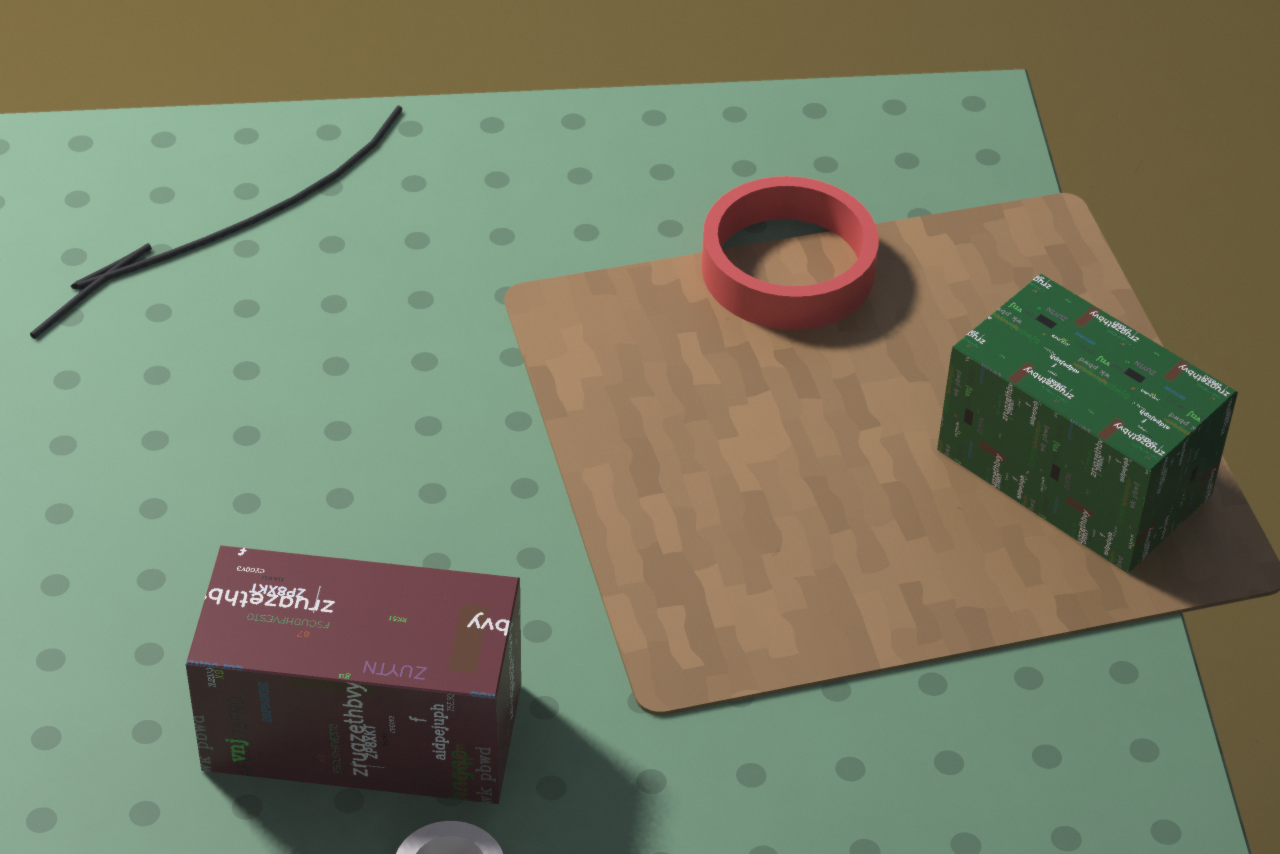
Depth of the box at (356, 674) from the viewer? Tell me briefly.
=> The depth of the box at (356, 674) is 1.22 meters.
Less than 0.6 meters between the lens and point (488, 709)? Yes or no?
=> No
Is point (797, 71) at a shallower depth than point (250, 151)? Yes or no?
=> No
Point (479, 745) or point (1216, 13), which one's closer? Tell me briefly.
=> Of point (1216, 13) and point (479, 745), the lower depth value goes to point (479, 745).
